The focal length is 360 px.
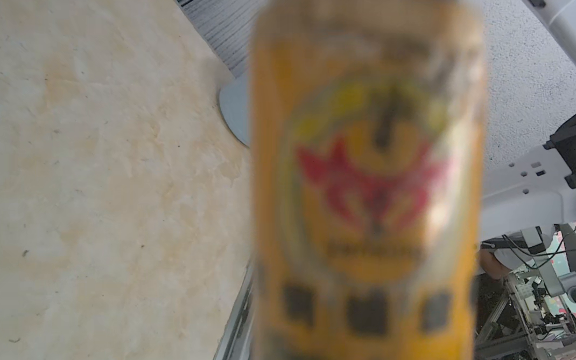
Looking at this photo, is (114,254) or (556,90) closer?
(114,254)

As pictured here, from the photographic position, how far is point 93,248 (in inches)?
12.03

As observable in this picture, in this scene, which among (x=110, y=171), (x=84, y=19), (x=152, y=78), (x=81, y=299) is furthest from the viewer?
(x=152, y=78)

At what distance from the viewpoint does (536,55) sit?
0.521 m

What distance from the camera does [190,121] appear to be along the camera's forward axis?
0.456 meters

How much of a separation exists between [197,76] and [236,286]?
264mm

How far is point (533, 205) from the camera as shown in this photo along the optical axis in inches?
12.15

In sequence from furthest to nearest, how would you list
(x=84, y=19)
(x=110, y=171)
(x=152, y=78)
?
1. (x=152, y=78)
2. (x=84, y=19)
3. (x=110, y=171)

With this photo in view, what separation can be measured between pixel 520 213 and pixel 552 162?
55mm

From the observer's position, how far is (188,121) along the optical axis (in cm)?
45.4

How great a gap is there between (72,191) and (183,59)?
241 mm

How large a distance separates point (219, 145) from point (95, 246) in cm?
20.7

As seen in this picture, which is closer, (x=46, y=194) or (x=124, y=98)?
(x=46, y=194)

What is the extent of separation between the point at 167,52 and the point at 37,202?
248 mm

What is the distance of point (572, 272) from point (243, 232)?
2.187ft

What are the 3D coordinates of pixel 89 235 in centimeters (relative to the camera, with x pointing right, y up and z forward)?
(-15.1, -4.0, 30.7)

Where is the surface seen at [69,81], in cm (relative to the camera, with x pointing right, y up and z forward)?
(-18.8, 8.2, 34.7)

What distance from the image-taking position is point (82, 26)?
1.256 feet

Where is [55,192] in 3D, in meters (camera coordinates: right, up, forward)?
(-0.171, -0.008, 0.300)

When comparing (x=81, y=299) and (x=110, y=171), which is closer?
(x=81, y=299)

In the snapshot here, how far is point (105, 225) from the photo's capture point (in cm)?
32.1

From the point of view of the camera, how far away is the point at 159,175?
15.20 inches

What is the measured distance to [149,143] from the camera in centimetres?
39.3
